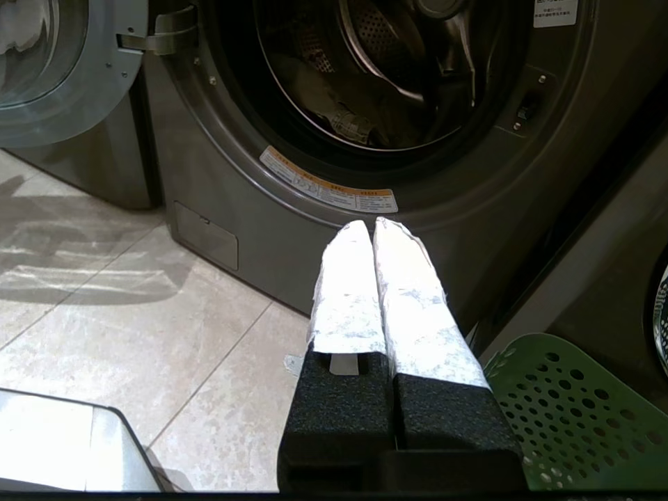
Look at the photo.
Q1. closer one? pixel column 584, row 111 / the green laundry basket at column 582, row 424
A1. Pixel column 584, row 111

Q2. Of the two, pixel column 525, row 313 and pixel column 135, row 100, which is closest to the camera?
A2. Pixel column 525, row 313

Q3. Which is nearest the camera out of pixel column 513, row 80 and pixel column 484, row 337?
A3. Pixel column 513, row 80

Q4. depth from camera for pixel column 51, row 165
A4. About 41.3 inches

Q5. Measure the straight-line distance from the green laundry basket at column 582, row 424 to pixel column 513, row 80.
A5. About 19.7 inches

Q6. Estimate depth: pixel column 181, row 81.
A6. About 27.3 inches

